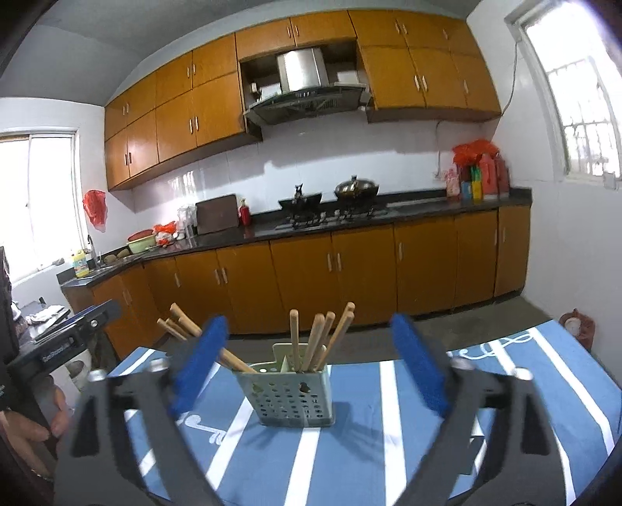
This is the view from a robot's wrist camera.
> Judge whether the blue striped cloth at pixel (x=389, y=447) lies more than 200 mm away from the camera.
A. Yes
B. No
A
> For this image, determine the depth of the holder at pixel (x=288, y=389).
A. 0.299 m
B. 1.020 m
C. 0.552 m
A
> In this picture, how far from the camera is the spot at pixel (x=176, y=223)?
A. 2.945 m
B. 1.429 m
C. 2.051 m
C
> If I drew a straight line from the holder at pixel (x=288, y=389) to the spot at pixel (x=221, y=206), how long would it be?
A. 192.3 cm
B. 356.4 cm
A
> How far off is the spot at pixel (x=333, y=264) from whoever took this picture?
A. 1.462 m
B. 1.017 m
A
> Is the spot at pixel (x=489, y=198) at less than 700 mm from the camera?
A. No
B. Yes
A
